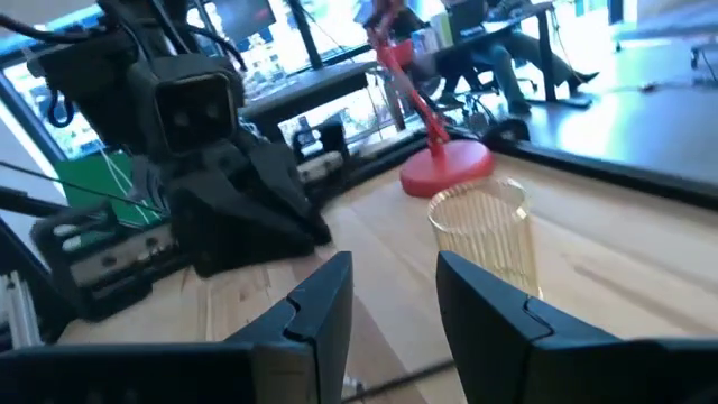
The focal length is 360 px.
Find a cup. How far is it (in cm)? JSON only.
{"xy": [487, 239], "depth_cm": 26.9}
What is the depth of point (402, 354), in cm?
31.1
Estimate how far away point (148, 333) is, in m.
0.457
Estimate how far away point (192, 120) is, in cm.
20.3
